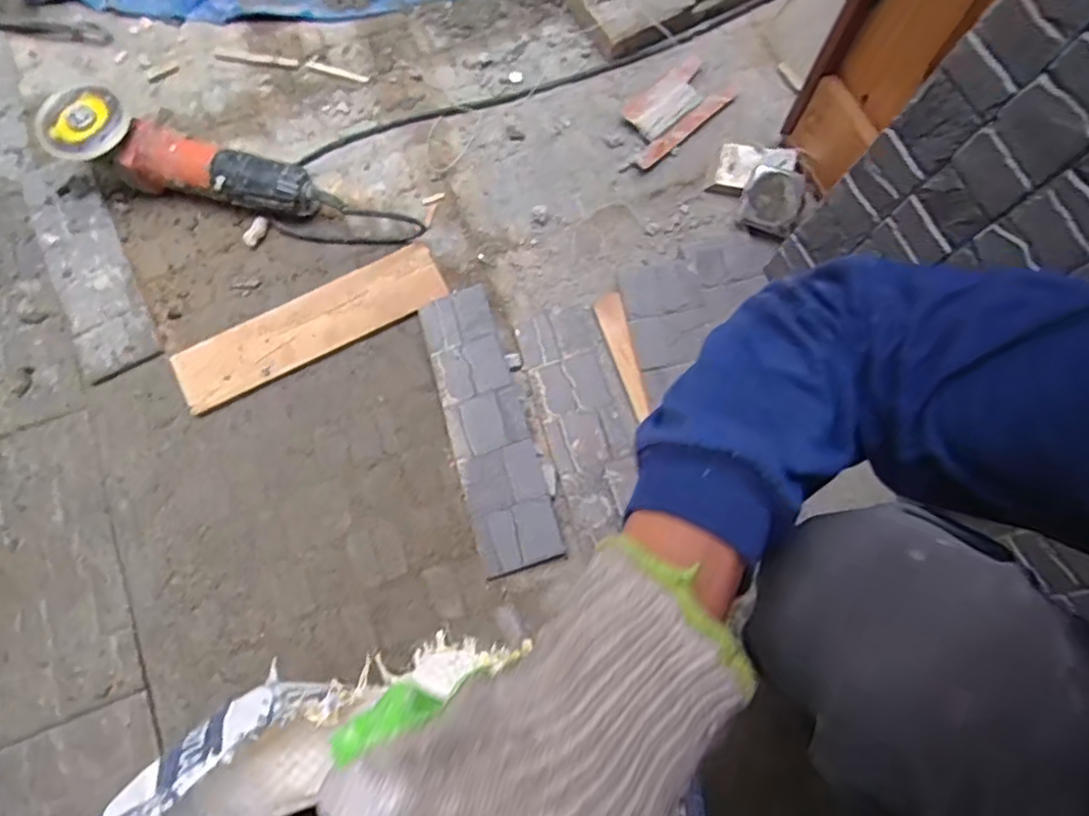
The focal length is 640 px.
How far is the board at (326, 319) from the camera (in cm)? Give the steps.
Edges: (180, 389), (437, 267)
Physical size ~ 31.0 cm
Size in pixels = sqrt((437 - 180)**2 + (389 - 267)**2) = 284 px
Depth = focal length * physical size / size in pixels = 640 * 31.0 / 284 = 69.9 cm
